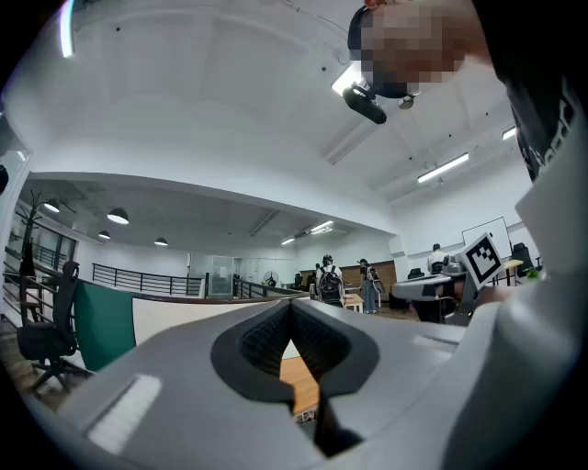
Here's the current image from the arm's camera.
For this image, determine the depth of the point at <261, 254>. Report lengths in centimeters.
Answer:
The camera is 668.8 centimeters from the point at <261, 254>.
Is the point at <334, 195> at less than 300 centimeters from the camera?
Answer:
yes
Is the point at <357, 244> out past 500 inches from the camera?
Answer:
no
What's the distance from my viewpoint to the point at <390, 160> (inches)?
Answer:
103.6 inches.
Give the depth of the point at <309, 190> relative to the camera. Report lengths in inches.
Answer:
Somewhere near 82.6 inches.
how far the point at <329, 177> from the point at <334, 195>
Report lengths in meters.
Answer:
0.383 meters or so.
